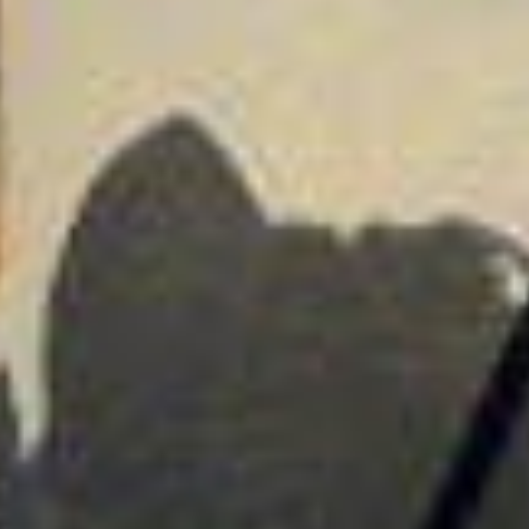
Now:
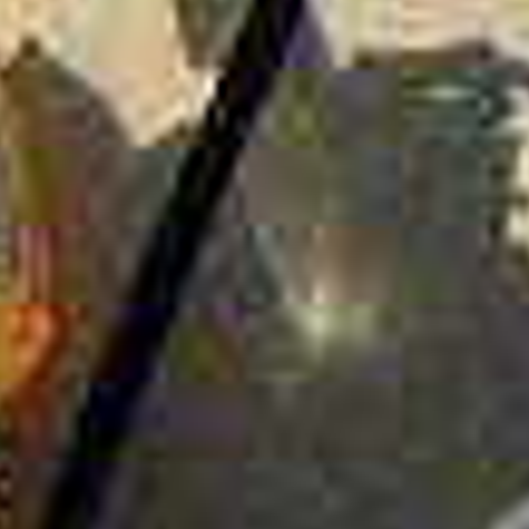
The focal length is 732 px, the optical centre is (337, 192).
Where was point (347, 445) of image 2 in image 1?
out of view
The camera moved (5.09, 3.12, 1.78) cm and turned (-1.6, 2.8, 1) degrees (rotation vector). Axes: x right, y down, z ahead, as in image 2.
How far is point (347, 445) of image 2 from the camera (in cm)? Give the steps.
In image 1: out of view, so can't triangulate
Depth ≈ 9.2 cm
